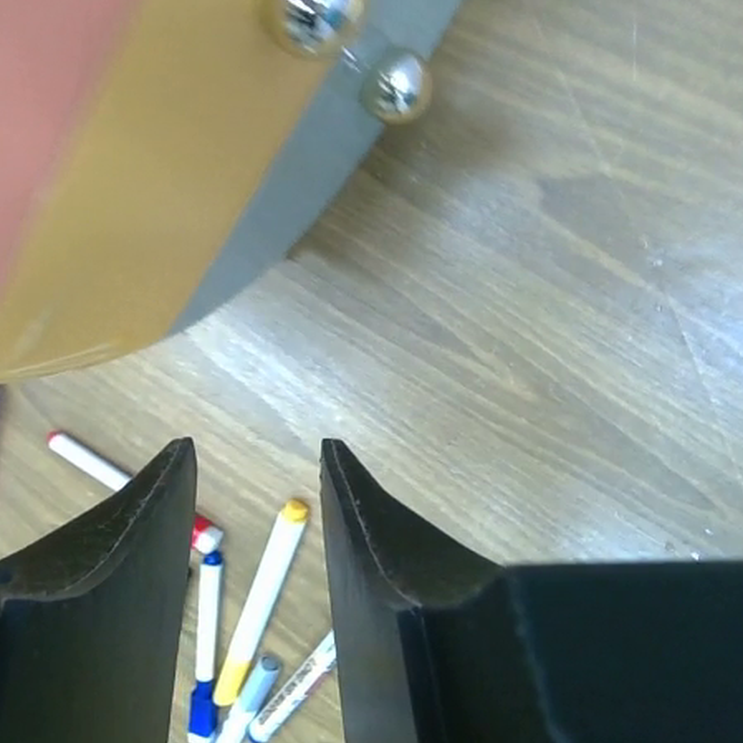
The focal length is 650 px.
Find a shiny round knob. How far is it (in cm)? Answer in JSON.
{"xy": [397, 88], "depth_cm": 20.8}
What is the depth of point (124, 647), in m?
0.09
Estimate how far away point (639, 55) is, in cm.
22.9
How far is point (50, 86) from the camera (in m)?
0.11
